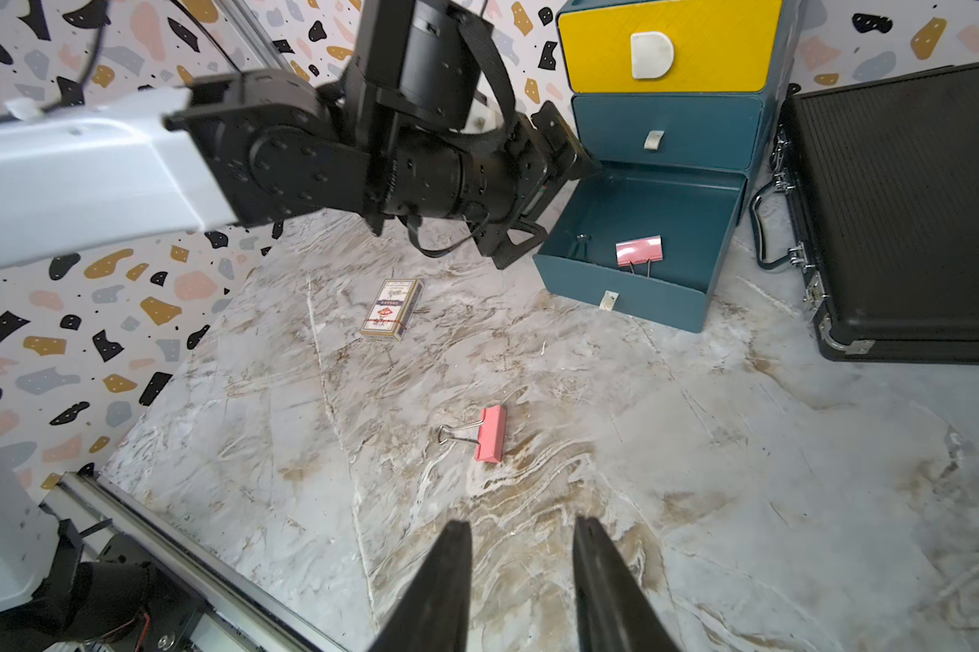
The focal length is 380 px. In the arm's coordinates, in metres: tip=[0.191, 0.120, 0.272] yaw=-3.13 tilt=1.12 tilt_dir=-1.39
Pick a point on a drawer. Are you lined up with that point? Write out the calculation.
Drawer: at (721, 27)
Going straight down, the gripper lands at: (629, 591)
Error right in the picture ≈ 0.140 m
Error up in the picture ≈ 0.330 m
Picture right, in the arm's axes = (cos(yaw), sin(yaw)) = (cos(-3.13), sin(-3.13)) = (-1.000, -0.012)
Picture up, in the arm's axes = (-sin(yaw), cos(yaw)) = (0.012, -1.000)
Move = error right × picture right + error up × picture up = 0.140 × (-1.000, -0.012) + 0.330 × (0.012, -1.000) = (-0.136, -0.332) m
Goal = tip + move = (0.191, 0.120) + (-0.136, -0.332) = (0.055, -0.212) m
Length of the move = √((-0.136)² + (-0.332)²) = 0.359 m
Lined up (within 0.02 m)? 0.359 ≥ 0.02, so no
